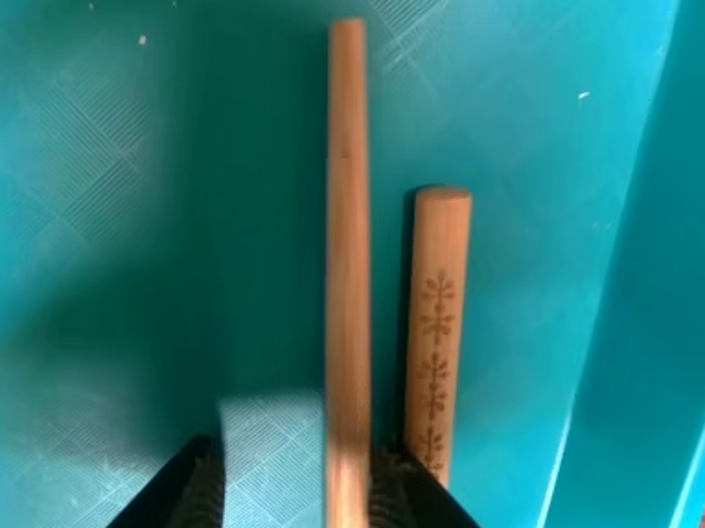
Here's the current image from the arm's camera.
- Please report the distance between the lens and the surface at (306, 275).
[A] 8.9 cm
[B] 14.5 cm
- [A]
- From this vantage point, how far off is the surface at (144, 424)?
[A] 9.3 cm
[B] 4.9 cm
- [A]
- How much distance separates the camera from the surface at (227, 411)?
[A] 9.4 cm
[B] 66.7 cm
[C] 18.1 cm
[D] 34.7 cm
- [A]
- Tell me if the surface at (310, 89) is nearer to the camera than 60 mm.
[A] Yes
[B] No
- [B]
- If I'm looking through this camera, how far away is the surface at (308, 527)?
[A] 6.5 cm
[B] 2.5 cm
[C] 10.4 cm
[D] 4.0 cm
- [C]
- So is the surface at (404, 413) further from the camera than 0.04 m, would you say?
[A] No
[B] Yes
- [B]
